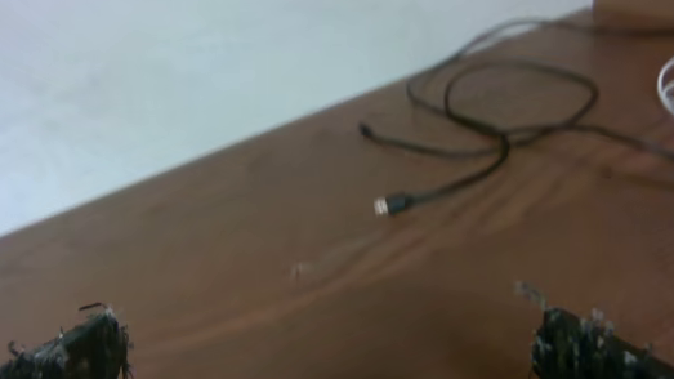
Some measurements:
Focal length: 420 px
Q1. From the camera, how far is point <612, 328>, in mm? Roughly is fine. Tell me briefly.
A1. From where the picture was taken, point <612, 328> is about 240 mm away.

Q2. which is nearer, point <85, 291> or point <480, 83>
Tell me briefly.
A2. Between point <85, 291> and point <480, 83>, the one that comes first in depth is point <85, 291>.

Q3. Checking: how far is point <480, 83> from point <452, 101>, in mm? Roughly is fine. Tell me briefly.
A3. The actual distance between point <480, 83> and point <452, 101> is close to 53 mm.

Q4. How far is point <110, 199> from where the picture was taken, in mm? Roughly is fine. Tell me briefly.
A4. Relative to the camera, point <110, 199> sits at a depth of 565 mm.

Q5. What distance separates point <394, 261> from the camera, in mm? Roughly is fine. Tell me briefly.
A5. Point <394, 261> sits 328 mm from the camera.

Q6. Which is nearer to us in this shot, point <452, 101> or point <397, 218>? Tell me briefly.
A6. Out of point <452, 101> and point <397, 218>, closest to the camera is point <397, 218>.

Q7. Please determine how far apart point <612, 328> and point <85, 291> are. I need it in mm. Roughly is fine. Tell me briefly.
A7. The distance from point <612, 328> to point <85, 291> is 440 mm.

